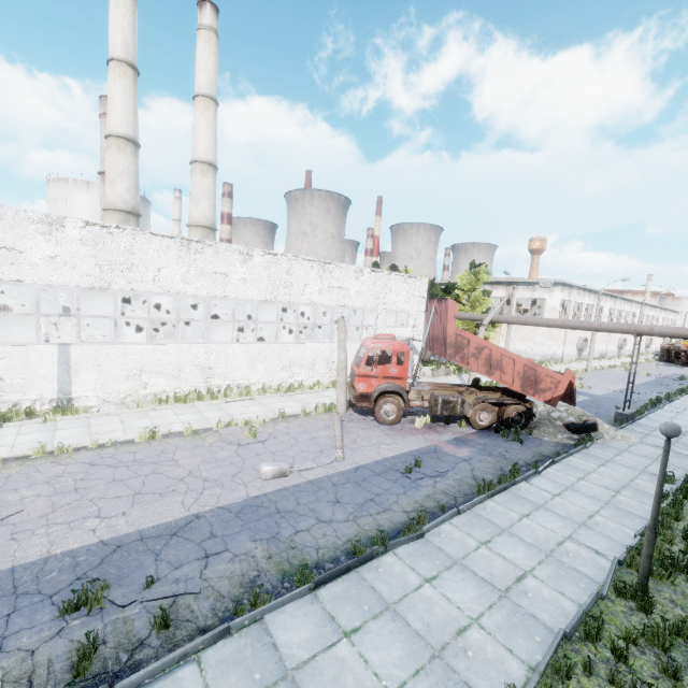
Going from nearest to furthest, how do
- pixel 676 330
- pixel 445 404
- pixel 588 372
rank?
1. pixel 445 404
2. pixel 676 330
3. pixel 588 372

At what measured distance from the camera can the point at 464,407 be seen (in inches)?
631

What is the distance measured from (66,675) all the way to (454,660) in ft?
17.8

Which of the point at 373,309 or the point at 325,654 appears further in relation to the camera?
the point at 373,309

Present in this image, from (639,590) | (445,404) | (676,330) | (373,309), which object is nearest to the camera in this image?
(639,590)

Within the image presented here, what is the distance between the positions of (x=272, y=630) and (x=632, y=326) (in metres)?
21.5

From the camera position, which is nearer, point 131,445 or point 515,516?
point 515,516

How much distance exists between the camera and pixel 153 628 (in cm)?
531

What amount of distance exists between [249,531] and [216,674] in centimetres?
303

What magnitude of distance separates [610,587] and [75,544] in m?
10.8

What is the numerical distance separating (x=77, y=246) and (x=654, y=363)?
7002 cm

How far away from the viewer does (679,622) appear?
20.2 ft

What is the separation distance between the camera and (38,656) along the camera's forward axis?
482 centimetres

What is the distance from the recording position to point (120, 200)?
99.6ft

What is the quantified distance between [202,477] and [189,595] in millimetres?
4164

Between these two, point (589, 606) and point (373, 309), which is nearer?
point (589, 606)

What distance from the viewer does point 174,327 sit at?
1325 inches

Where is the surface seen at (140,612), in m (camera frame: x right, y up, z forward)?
(-3.31, -4.36, 5.60)

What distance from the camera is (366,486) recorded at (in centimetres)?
1008

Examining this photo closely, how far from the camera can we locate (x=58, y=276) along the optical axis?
554 inches

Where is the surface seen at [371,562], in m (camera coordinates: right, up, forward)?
(0.56, -4.49, 7.07)

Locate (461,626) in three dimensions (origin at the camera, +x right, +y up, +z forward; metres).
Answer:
(1.98, -4.74, 5.77)

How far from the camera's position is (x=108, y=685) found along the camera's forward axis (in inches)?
171
